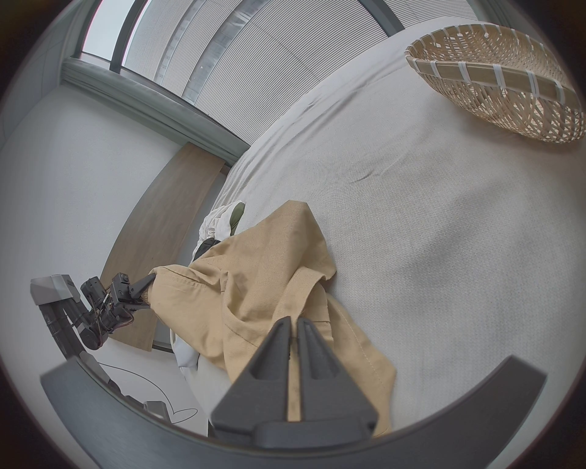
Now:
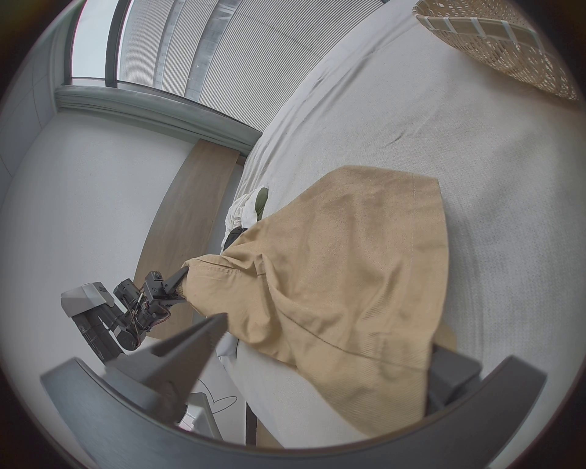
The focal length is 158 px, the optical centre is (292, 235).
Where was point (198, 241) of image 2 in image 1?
[170, 246]
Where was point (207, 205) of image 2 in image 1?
[184, 210]
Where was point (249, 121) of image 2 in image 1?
[240, 132]
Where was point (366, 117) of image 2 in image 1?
[342, 151]
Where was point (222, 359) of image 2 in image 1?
[183, 370]
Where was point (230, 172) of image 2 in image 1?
[212, 181]
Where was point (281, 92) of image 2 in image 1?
[274, 110]
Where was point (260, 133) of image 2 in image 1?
[248, 146]
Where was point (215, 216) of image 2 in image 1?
[190, 222]
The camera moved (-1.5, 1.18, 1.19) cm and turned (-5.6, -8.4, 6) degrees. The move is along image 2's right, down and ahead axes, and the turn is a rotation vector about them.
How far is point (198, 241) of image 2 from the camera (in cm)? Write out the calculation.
Match in image 1: (170, 246)
Lens distortion: too large to triangulate
Estimated depth ≈ 91.9 cm
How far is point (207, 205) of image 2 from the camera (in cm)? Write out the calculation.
Match in image 1: (184, 210)
Lens distortion: too large to triangulate
Estimated depth ≈ 101.6 cm
